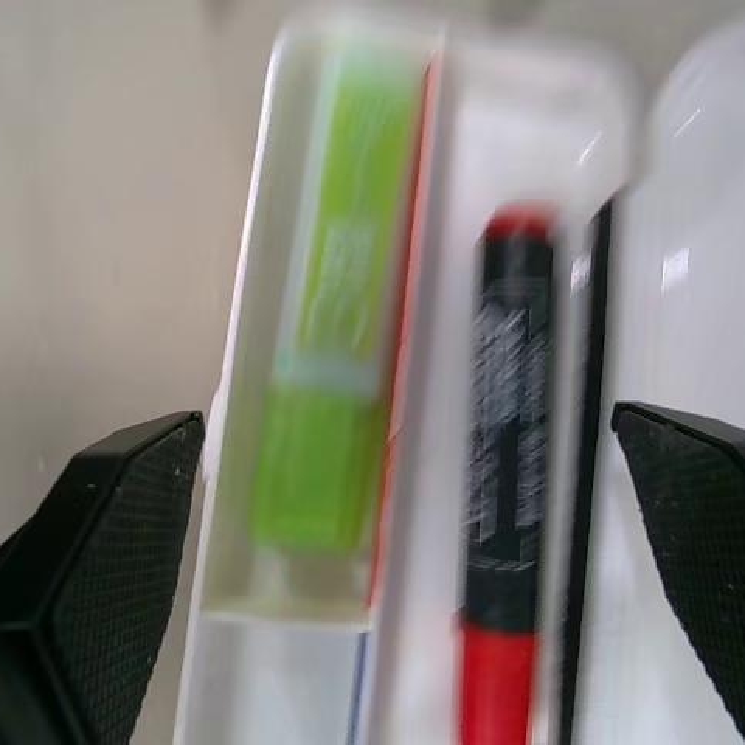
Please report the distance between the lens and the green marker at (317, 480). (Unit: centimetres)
13.8 centimetres or so.
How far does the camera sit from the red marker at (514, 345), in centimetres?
The depth is 14.0 centimetres.
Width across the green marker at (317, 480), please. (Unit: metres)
Around 0.027 metres across.
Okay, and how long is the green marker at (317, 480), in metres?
It comes to about 0.122 metres.
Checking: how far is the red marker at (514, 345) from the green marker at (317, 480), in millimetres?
Best guess: 55 millimetres.
